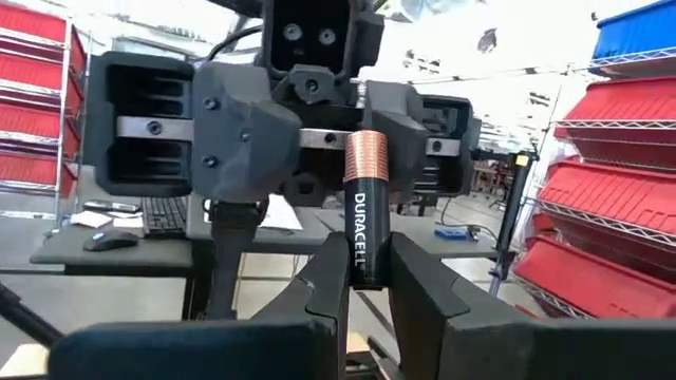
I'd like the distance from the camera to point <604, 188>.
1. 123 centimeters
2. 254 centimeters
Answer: 1.
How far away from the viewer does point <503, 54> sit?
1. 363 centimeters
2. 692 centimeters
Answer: 1.
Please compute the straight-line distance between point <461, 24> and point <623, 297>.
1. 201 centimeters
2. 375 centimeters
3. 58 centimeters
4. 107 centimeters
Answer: 2.
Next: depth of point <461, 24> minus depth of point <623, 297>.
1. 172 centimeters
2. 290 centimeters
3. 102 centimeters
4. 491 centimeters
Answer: 2.
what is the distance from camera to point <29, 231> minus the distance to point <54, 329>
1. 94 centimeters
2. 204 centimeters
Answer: 2.
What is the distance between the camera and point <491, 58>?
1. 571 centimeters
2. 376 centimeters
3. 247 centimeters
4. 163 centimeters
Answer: 2.
